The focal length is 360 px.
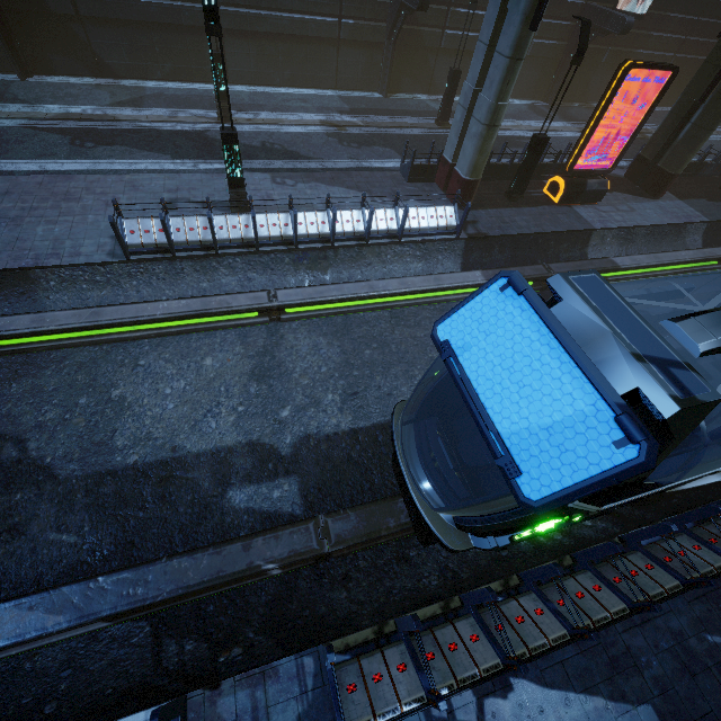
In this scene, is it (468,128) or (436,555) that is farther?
(468,128)

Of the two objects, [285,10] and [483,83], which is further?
[285,10]

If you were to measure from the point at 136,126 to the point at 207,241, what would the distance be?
9.15 m

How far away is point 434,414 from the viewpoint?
6.29 m

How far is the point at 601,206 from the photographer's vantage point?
16.1 m

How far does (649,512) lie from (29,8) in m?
28.7

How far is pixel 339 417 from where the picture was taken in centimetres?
932

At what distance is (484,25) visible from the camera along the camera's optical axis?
11352mm

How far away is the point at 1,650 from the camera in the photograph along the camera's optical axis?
550cm

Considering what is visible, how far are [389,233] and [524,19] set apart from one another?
669cm

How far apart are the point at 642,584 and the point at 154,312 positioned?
12099 mm

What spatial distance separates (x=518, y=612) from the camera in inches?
230

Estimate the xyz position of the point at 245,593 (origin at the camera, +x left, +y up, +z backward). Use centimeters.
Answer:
(216, -435, -674)

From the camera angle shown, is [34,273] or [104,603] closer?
[104,603]

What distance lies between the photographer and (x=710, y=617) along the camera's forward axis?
655 cm

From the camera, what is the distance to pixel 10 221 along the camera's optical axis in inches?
421

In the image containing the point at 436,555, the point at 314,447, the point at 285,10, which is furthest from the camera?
the point at 285,10

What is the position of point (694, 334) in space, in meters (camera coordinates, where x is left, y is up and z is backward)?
(-4.12, 0.33, -4.45)

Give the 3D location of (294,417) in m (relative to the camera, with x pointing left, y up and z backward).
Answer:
(1.67, -1.44, -9.16)

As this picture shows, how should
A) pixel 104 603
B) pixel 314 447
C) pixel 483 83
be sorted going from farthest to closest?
pixel 483 83, pixel 314 447, pixel 104 603

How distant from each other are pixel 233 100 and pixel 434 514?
21.5 m

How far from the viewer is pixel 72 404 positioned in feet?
28.3

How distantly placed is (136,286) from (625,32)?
2768 centimetres
